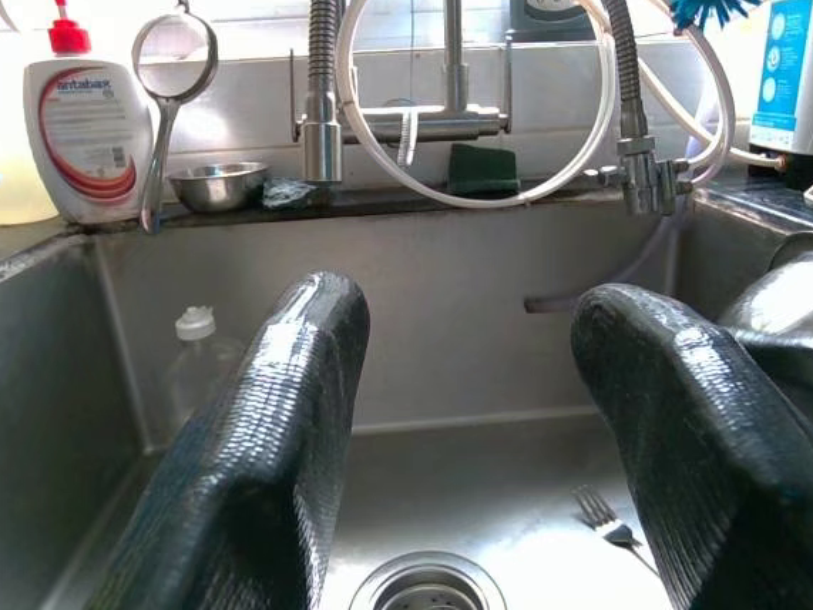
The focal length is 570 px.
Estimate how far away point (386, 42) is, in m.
0.502
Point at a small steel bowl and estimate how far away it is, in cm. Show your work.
Position in the image: (228, 185)
Edges: (175, 192), (262, 184)
Apparent size = √((262 - 175)² + (192 - 184)²) = 87 px
Real size ≈ 7.1 cm
Distance = focal length · real size / apparent size = 570 · 7.1 / 87 = 46.5 cm
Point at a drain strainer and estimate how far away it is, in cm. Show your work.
Position in the image: (415, 580)
Edges: (366, 580), (491, 580)
Apparent size = 491 - 366 = 125 px
Real size ≈ 8.8 cm
Distance = focal length · real size / apparent size = 570 · 8.8 / 125 = 40.1 cm
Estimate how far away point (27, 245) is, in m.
0.424
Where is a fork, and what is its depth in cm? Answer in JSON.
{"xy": [598, 516], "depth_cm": 44.1}
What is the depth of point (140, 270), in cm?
48.6
